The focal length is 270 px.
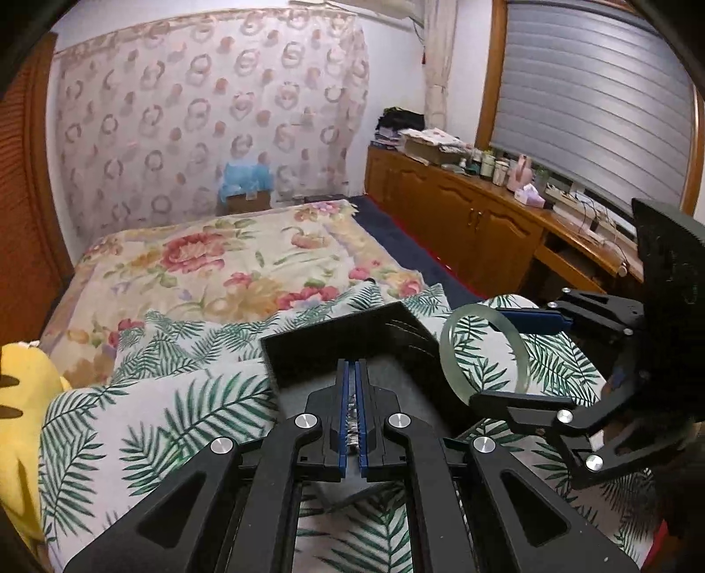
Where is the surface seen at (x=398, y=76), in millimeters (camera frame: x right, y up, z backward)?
(375, 1794, -1596)

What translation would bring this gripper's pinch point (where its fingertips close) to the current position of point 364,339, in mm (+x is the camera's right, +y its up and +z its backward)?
(11, 0, -107)

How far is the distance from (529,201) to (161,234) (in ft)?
5.708

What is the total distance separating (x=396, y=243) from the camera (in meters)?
1.073

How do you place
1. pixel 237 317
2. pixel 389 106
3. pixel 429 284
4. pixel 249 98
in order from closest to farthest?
pixel 237 317
pixel 429 284
pixel 249 98
pixel 389 106

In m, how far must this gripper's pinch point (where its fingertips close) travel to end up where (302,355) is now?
0.093

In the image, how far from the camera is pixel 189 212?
5.224 feet

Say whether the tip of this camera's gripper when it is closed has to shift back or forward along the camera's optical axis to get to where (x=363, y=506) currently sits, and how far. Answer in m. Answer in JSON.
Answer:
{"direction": "forward", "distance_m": 0.021}

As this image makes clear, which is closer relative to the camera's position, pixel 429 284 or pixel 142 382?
pixel 142 382

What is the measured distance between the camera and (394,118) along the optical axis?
5.499ft

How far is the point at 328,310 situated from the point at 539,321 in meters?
0.514

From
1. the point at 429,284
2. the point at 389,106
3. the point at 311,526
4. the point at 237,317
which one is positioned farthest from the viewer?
the point at 389,106

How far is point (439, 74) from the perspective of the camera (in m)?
1.405

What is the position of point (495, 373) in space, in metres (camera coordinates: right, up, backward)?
(0.154, -0.079, -0.255)

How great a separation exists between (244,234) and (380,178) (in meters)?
1.327

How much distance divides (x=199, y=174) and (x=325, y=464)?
1.970 m

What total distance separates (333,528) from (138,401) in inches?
7.77

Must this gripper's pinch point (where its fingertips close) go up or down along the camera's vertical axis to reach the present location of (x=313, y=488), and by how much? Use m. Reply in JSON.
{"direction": "down", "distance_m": 0.099}

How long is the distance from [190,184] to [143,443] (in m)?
1.861

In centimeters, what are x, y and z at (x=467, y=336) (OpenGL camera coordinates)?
(13.3, -4.2, -29.2)

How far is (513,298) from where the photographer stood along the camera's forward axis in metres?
0.362

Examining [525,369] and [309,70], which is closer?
[525,369]

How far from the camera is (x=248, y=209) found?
1567 millimetres

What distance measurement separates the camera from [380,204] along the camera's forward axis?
2.038m

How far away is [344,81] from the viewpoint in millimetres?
1494

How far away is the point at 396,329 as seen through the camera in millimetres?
243
